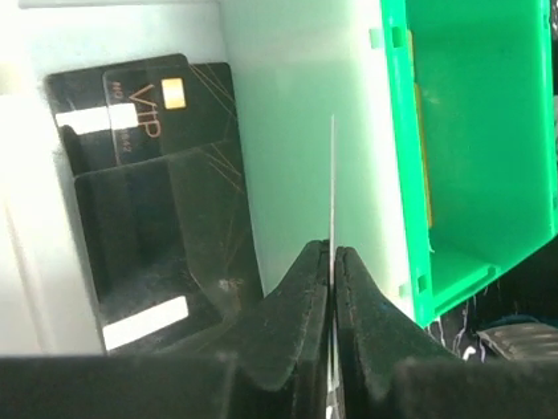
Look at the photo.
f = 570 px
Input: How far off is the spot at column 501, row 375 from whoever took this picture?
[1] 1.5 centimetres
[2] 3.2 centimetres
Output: [2] 3.2 centimetres
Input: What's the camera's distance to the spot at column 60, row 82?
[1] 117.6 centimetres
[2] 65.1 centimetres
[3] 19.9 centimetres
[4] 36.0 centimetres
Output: [3] 19.9 centimetres
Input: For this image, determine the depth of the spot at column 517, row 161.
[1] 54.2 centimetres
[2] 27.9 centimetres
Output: [2] 27.9 centimetres
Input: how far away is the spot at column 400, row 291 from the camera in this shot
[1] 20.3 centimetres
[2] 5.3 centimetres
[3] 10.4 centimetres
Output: [1] 20.3 centimetres
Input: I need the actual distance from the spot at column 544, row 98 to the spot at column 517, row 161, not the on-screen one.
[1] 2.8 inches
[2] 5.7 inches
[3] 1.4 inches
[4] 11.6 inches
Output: [3] 1.4 inches
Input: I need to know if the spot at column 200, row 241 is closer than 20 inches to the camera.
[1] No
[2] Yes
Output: [2] Yes
